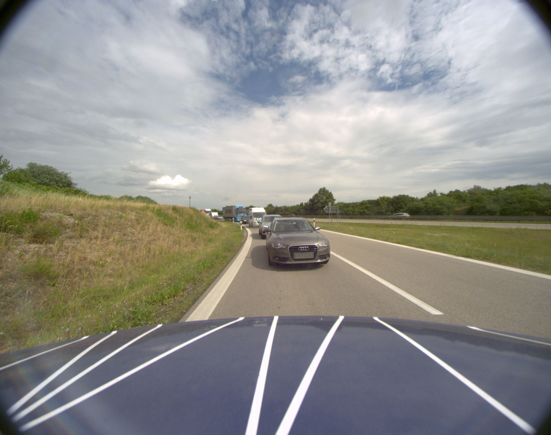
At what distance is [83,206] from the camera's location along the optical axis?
930cm

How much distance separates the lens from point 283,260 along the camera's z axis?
510cm

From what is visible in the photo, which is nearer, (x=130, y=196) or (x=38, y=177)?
(x=38, y=177)

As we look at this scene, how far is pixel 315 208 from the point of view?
258 ft

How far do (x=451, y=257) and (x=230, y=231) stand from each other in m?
18.4

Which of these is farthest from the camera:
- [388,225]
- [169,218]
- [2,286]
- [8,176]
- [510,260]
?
[8,176]

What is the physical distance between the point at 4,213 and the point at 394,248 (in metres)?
14.3

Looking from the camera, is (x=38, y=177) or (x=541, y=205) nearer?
(x=541, y=205)

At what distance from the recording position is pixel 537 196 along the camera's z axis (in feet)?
123

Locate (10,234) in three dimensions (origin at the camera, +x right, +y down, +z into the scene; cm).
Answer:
(-713, 39, 518)

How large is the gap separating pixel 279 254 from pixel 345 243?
6.80 meters

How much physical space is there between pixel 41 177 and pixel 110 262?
6600cm

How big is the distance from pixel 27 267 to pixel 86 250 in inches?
76.3

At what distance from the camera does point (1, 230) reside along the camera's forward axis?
5.20 meters

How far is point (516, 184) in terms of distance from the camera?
5138 cm

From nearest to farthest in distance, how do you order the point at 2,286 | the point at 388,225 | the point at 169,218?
the point at 2,286, the point at 169,218, the point at 388,225

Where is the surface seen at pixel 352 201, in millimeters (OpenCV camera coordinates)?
(27819, -6488, 70580)

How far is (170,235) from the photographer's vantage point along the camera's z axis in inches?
474

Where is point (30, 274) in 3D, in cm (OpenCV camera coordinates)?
(-572, 129, 451)

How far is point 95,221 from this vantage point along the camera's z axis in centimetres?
854

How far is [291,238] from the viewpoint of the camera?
6.11 meters

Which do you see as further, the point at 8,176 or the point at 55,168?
the point at 55,168

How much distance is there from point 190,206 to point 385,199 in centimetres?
5722
